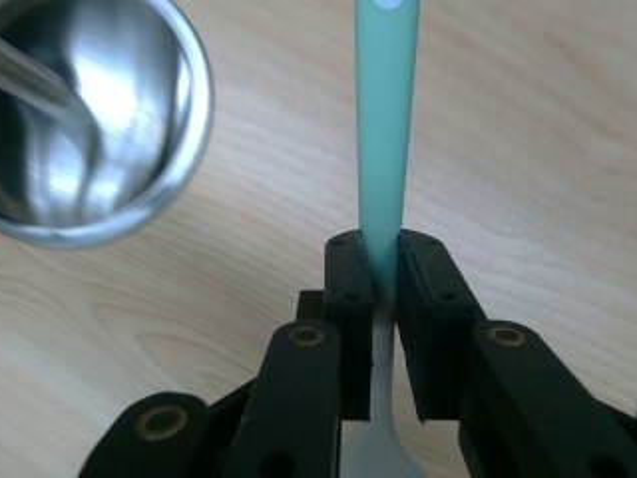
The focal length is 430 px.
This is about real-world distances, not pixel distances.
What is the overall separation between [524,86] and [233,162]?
14.6cm

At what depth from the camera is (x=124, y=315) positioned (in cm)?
22.0

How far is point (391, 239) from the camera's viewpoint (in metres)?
0.10

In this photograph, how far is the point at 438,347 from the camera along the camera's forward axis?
0.07 meters

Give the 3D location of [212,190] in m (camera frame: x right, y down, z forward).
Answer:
(-0.053, -0.024, 0.219)

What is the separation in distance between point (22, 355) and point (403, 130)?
0.23 metres

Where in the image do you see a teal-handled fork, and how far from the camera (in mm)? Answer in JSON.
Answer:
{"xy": [385, 128], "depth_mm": 80}

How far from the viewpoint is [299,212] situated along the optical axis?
0.21 m

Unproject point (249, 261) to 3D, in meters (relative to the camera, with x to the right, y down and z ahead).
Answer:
(-0.033, 0.011, 0.214)

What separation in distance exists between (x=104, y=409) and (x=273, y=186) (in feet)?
0.45

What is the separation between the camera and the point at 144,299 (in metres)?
0.22

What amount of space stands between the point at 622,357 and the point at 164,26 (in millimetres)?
273

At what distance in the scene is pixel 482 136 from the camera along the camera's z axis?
20.3cm

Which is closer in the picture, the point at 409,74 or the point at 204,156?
the point at 409,74

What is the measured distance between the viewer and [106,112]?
0.23m

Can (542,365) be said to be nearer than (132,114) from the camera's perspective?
Yes

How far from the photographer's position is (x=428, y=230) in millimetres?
203

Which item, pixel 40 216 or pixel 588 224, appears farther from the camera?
pixel 40 216
